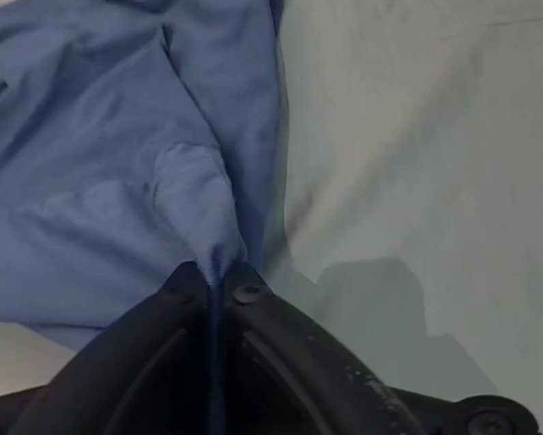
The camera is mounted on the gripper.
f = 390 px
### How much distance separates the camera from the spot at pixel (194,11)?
Its depth is about 0.266 m.

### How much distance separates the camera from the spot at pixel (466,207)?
Its depth is about 0.218 m.

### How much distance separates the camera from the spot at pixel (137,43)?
Its depth is about 0.253 m.

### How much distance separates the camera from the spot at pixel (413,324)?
Its depth is about 0.194 m.

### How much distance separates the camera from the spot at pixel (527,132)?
Its depth is about 0.230 m.

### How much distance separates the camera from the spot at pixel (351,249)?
Its depth is about 0.216 m.

